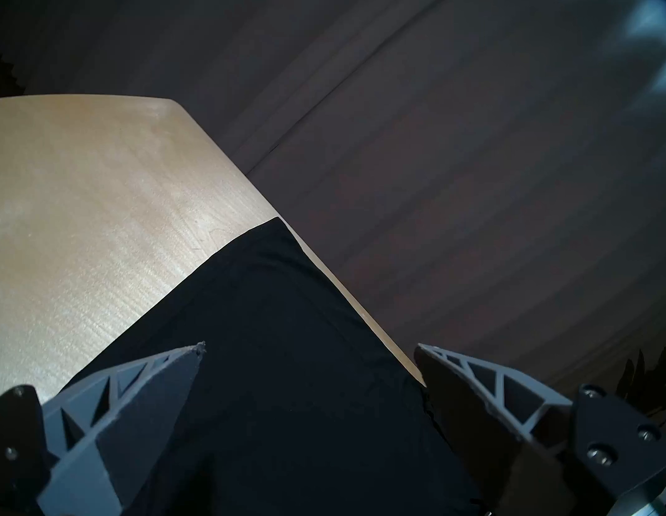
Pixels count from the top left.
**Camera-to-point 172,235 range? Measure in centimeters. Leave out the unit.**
28.3

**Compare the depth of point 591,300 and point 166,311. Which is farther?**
point 591,300

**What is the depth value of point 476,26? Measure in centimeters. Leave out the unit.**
81.3

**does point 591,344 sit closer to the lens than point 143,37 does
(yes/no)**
No

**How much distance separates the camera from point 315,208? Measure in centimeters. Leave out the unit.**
107.1

